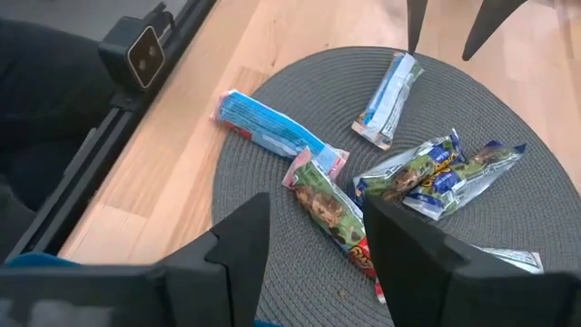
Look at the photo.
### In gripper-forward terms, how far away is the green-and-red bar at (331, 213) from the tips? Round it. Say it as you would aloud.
eleven centimetres

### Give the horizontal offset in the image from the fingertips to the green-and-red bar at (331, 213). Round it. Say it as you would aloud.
right by two centimetres

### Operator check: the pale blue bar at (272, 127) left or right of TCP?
left

